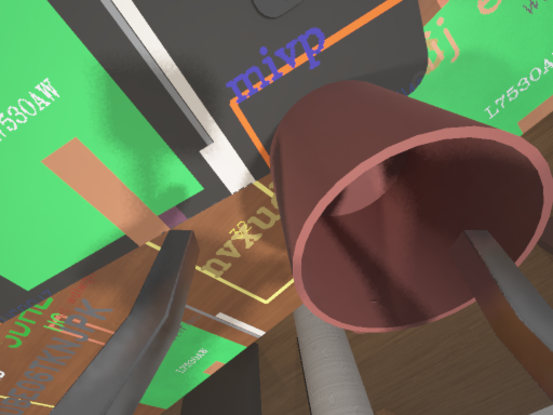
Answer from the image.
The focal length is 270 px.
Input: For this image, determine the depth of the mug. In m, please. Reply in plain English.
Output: About 0.171 m.
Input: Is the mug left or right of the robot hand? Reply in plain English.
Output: Right, judging by the image.
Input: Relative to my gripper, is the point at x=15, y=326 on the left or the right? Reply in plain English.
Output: That's left.
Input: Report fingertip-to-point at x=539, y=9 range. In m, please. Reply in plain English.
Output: I estimate 0.172 m.
